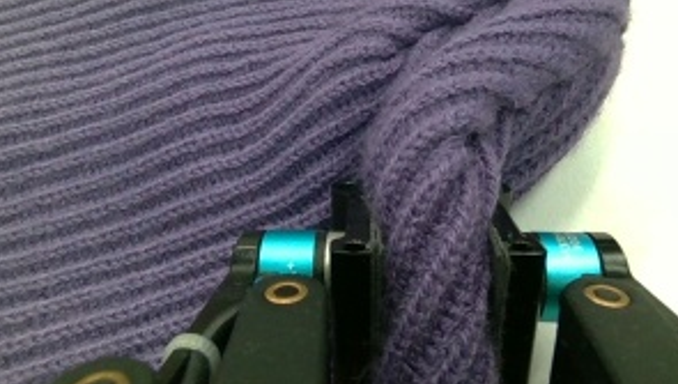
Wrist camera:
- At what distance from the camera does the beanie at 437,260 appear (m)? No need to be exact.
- The beanie at 437,260 appears at a camera distance of 0.08 metres.
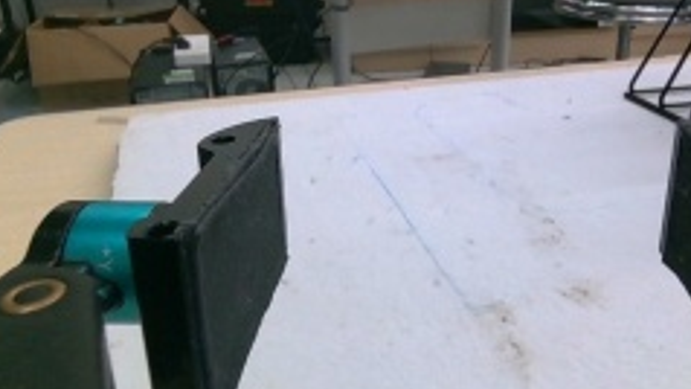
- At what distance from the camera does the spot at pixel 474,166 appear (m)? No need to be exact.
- The spot at pixel 474,166 appears at a camera distance of 0.33 metres.
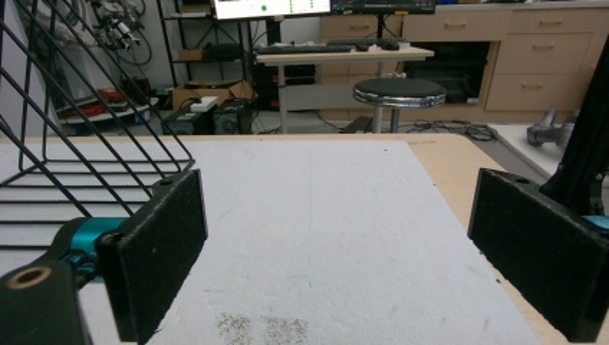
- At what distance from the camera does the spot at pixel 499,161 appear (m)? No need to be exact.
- The spot at pixel 499,161 appears at a camera distance of 1.82 metres.
